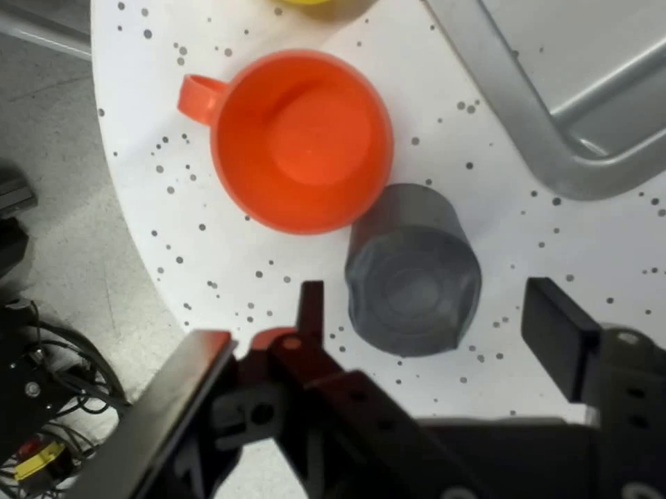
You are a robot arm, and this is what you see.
### What's the range from the camera to the orange mug at 309,138, in inches? No need to be exact. Answer in a sentence.
The orange mug at 309,138 sits about 7 inches away.

### Depth reading at the grey cylinder at 415,284, in inches? No need to be exact. Answer in a sentence.
I'd say 6 inches.

### Straight-line distance, the orange mug at 309,138 to the grey cylinder at 415,284, in inches? No need to be exact. Tell me briefly.
Around 3 inches, point to point.

### Report the depth value at the surface at 653,421. (Unit: inches) No need to be exact. Tell me briefly.
3 inches, roughly.

### Now find how far the surface at 150,310 is from the surface at 45,130. (Unit: inches) No need to be exact. Tell me briefly.
Estimated: 13 inches.

### how far the surface at 355,433 from the surface at 211,261
(Unit: inches) No need to be exact. Answer in a sentence.
They're about 6 inches apart.

